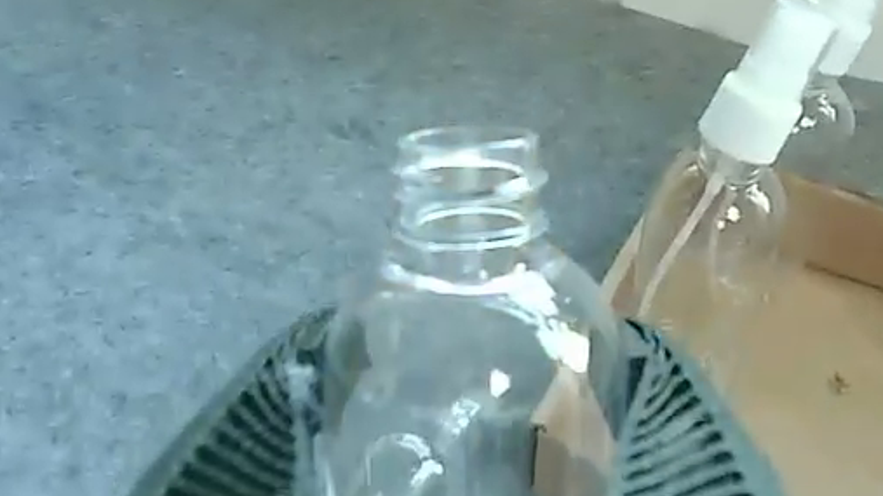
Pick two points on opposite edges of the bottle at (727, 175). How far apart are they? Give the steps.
Real size: about 3.2 cm
Opposite edges: (675, 163), (783, 189)
Apparent size = sqrt((783 - 675)^2 + (189 - 163)^2) = 111 px
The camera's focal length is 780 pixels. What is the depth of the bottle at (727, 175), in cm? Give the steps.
Distance = focal length * real size / apparent size = 780 * 3.2 / 111 = 22.5 cm
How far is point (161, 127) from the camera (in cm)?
39.2
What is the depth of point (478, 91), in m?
0.42
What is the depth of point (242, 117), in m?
0.40
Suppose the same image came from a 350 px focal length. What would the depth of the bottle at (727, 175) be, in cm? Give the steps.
Distance = focal length * real size / apparent size = 350 * 3.2 / 111 = 10.1 cm
